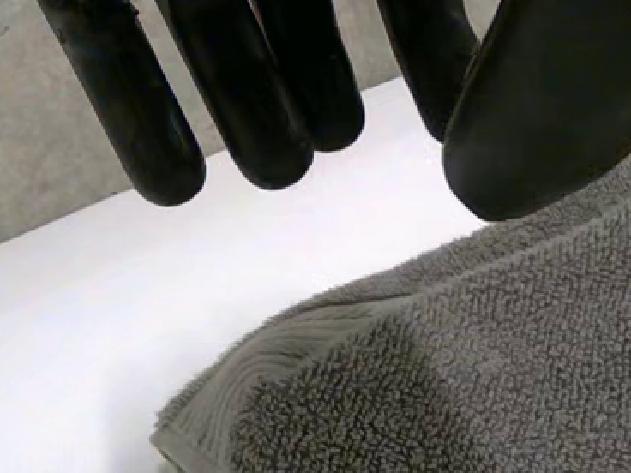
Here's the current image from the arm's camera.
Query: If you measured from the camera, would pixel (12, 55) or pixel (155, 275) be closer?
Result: pixel (155, 275)
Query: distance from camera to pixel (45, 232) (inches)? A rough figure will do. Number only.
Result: 22
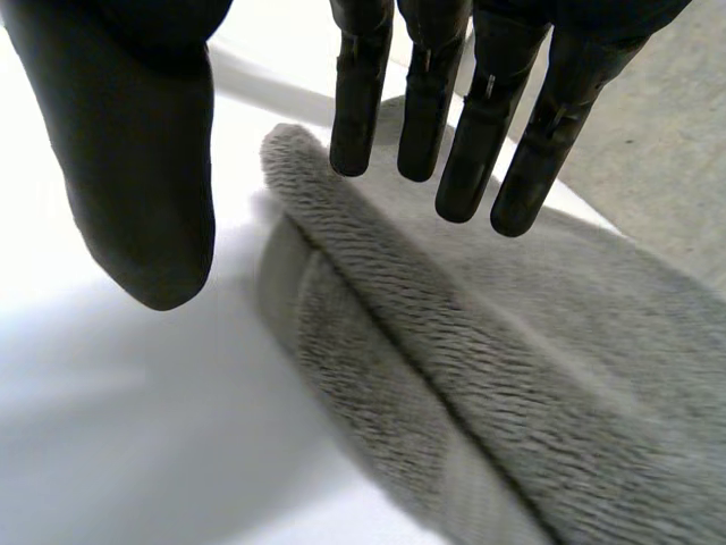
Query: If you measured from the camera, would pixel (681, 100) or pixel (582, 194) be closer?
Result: pixel (681, 100)
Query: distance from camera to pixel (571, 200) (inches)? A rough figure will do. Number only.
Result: 26
